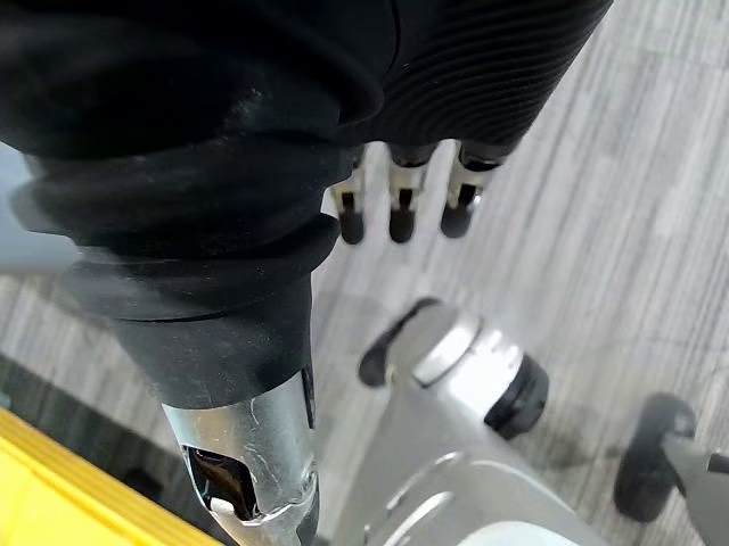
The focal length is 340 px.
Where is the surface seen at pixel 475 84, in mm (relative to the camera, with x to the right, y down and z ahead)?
(28, -47, 79)

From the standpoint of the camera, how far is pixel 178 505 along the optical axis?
23.36 inches

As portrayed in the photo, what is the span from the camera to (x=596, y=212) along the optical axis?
554mm

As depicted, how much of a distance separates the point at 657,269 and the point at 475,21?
66.7 centimetres

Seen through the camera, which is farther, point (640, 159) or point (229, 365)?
point (640, 159)

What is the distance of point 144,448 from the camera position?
24.19 inches

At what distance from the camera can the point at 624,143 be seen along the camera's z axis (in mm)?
545

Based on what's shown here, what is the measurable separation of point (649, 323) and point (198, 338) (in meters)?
0.69

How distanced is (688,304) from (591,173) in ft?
0.84

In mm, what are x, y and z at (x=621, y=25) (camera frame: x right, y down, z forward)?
(434, -427, 545)

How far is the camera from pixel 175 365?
0.07m

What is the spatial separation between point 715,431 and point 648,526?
17.8 centimetres

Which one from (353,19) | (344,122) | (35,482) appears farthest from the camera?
(35,482)

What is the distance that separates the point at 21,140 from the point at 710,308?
78.1 cm

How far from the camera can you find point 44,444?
1.771 feet

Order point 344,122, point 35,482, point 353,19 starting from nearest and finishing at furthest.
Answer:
point 353,19
point 344,122
point 35,482

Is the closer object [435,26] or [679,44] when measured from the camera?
[435,26]

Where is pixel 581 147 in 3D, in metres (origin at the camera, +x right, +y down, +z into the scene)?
(0.366, -0.227, 0.552)

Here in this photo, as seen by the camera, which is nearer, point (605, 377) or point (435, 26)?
point (435, 26)

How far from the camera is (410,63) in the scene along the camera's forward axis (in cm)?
7.2

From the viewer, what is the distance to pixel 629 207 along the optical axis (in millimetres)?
547

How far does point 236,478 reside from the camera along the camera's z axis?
8.5 centimetres

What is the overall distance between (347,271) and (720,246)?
593mm
